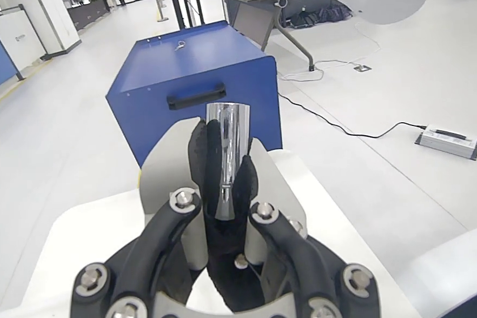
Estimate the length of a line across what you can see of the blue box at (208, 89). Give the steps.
Physical span ≈ 40.1 cm
Endpoints: (109, 102), (276, 81)
Span in pixels = √((276 - 109)² + (102 - 81)²) = 168 px
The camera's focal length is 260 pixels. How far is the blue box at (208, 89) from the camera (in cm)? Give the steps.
Distance from the camera = focal length · physical span / span in pixels = 260 · 40.1 / 168 = 62.1 cm
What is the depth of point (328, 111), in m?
1.90
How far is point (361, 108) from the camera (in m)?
1.86
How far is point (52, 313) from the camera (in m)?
0.38
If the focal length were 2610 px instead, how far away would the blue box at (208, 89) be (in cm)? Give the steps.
Distance from the camera = focal length · physical span / span in pixels = 2610 · 40.1 / 168 = 623.0 cm
